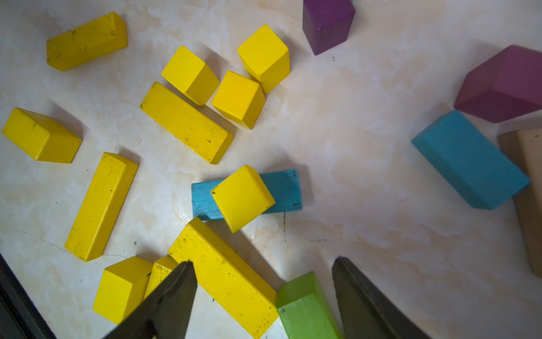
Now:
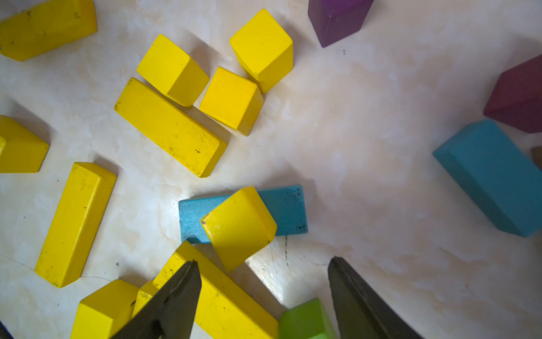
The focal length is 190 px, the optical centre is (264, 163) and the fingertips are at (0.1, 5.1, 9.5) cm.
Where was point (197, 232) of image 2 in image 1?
[206, 209]
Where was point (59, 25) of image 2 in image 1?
[97, 41]
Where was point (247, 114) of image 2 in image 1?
[250, 108]
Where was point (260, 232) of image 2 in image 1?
[259, 200]
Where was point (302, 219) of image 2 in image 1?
[298, 198]
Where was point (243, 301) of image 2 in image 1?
[246, 271]
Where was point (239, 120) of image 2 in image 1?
[244, 113]
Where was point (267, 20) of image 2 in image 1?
[268, 33]
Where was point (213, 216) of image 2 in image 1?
[221, 187]
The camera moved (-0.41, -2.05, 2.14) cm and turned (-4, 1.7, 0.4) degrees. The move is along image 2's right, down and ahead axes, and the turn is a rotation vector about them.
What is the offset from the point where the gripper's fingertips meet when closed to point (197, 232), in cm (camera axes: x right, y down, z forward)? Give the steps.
In image 1: (206, 209)
Lens distortion: small
Without the rotation = (206, 209) rotated by (4, -1.7, -0.4) degrees = (201, 196)
Shift in y = 196 - 232 = -36 px
Pixels from centre = 196 - 163 = 33 px
Depth = (focal length * move down - pixels from centre * move ahead) / shift = (190 * (-2.05) - 33 * 2.14) / (-36) = (-389.5 - 70.62) / (-36) = -460.12 / (-36) = 12.8 cm
Right of the camera ~ -4.5 cm
Down from the camera ~ 4.3 cm
Offset = (right, down, depth) - fingertips = (-4.5, 4.3, 12.8) - (0.1, 5.1, 9.5) = (-4.6, -0.8, 3.3) cm
Between the fingers? no
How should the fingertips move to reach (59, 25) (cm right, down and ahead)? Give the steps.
In image 1: (97, 41)
Lens distortion: small, but non-square pixels can throw off triangulation
Estimated depth ~ 16.3 cm
Right of the camera ~ -17.7 cm
Down from the camera ~ -11.1 cm
Offset = (right, down, depth) - fingertips = (-17.7, -11.1, 16.3) - (0.1, 5.1, 9.5) = (-17.8, -16.2, 6.8) cm
Between the fingers? no
